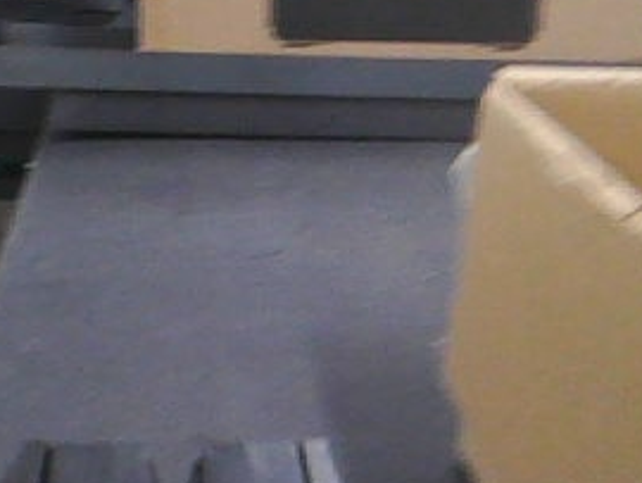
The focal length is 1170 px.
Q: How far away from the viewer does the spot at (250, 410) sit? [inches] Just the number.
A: 26.0
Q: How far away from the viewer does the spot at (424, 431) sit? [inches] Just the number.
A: 25.6
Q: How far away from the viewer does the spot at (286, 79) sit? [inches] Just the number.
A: 43.0
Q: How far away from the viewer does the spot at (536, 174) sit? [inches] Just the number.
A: 19.1
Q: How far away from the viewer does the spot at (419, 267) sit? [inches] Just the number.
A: 33.8
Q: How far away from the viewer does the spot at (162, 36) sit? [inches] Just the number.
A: 41.6
